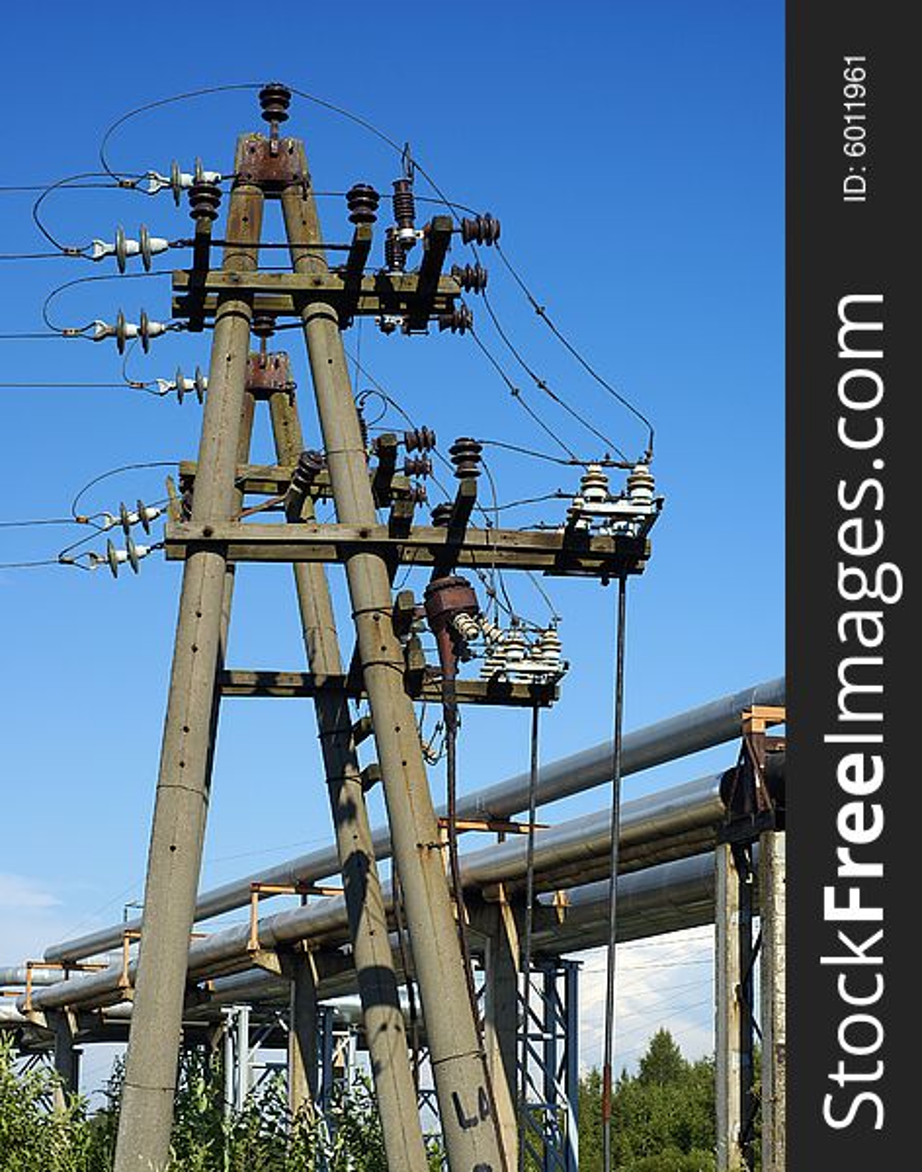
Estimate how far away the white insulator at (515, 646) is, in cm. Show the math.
Endpoints: (515, 625), (511, 672)
Physical size ≈ 35.0 cm
Apparent size = √((515 − 511)² + (672 − 625)²) = 47 px
Focal length ≈ 2150 px
Distance = focal length × physical size / apparent size = 2150 × 35.0 / 47 = 1601.1 cm
